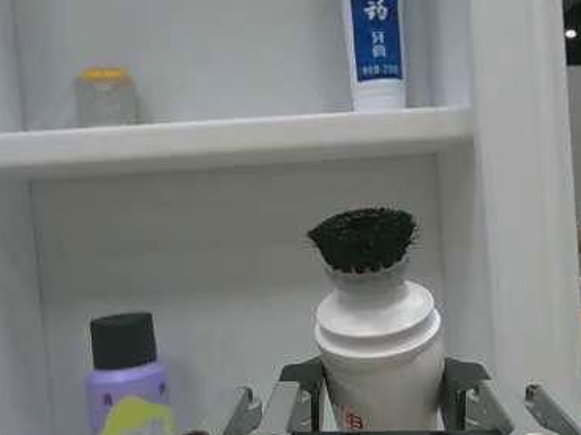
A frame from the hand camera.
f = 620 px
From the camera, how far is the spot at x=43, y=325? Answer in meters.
Close to 0.413 meters.
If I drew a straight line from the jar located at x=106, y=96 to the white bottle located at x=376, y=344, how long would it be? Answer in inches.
It comes to 10.9 inches.
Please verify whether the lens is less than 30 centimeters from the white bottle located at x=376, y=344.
Yes.
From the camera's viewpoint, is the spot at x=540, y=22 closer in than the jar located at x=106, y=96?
Yes.
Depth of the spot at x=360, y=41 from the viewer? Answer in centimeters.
The spot at x=360, y=41 sits about 37.1 centimeters away.
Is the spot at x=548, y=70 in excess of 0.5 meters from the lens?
No.
